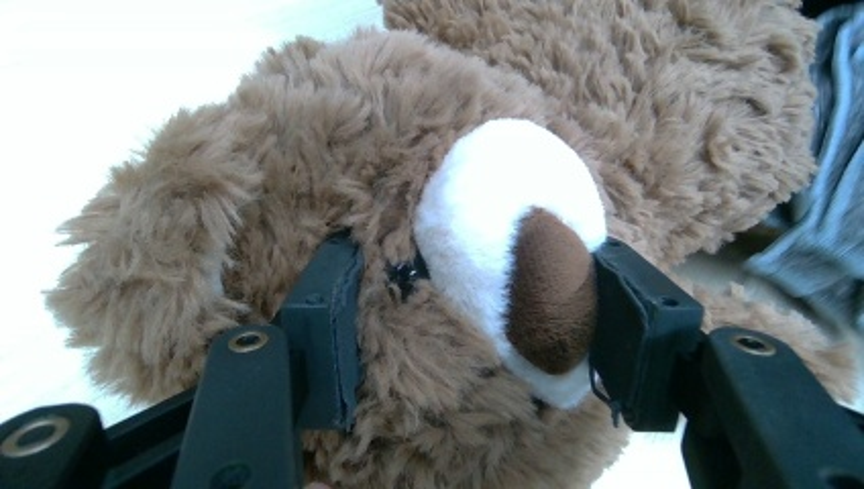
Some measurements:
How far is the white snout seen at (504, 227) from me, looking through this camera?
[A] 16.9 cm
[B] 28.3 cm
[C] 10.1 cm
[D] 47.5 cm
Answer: [C] 10.1 cm
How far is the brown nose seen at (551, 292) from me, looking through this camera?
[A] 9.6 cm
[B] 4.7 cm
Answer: [A] 9.6 cm
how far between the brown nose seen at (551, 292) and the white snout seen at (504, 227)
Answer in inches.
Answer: 0.7 in
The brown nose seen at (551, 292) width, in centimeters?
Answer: 1.8 cm
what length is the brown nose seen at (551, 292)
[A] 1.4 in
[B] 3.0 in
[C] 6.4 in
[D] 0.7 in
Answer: [A] 1.4 in
